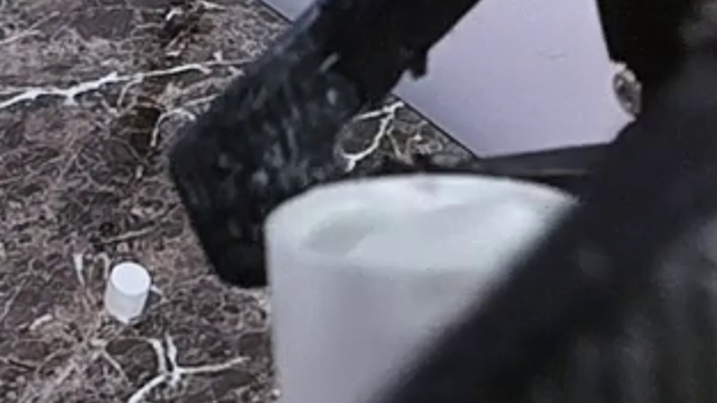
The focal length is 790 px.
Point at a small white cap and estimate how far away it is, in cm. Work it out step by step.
Pixel: (127, 294)
Endpoints: (121, 320), (133, 264)
Size in the image = sqrt((133 - 121)^2 + (320 - 264)^2) = 57 px
Physical size: about 3.2 cm
Distance = focal length * physical size / size in the image = 790 * 3.2 / 57 = 44.4 cm
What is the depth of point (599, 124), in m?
0.723
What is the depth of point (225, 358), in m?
0.440
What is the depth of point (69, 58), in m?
0.561
